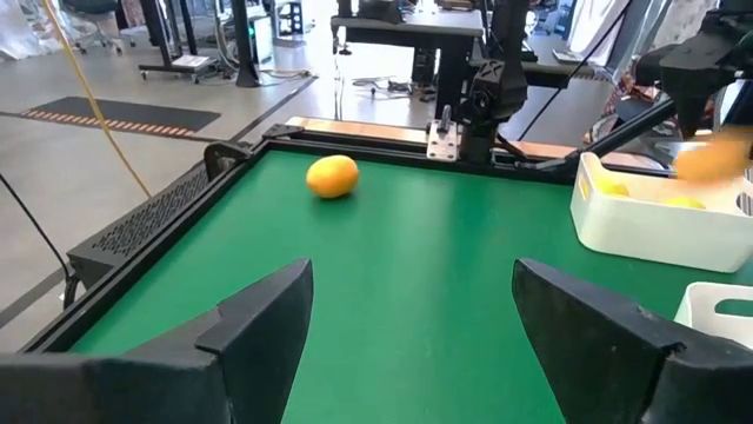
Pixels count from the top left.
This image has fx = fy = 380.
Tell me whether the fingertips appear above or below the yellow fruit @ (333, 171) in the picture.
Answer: below
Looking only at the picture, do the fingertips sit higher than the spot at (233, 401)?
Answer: yes
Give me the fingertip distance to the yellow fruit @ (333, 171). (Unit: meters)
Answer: 0.44 meters
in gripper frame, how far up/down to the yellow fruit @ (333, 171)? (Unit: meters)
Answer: down 0.07 meters
